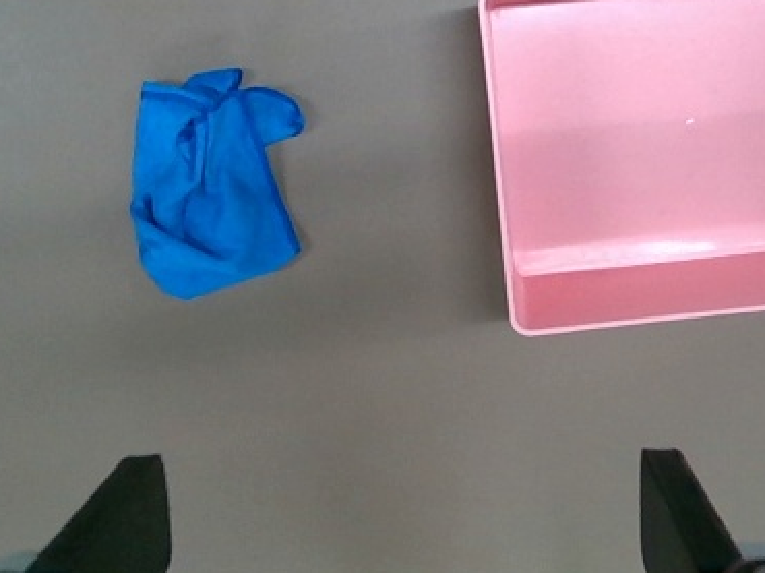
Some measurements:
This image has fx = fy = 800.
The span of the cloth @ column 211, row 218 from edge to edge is 11.0 centimetres.
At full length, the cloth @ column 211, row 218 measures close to 17.7 centimetres.
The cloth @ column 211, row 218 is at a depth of 62.6 centimetres.
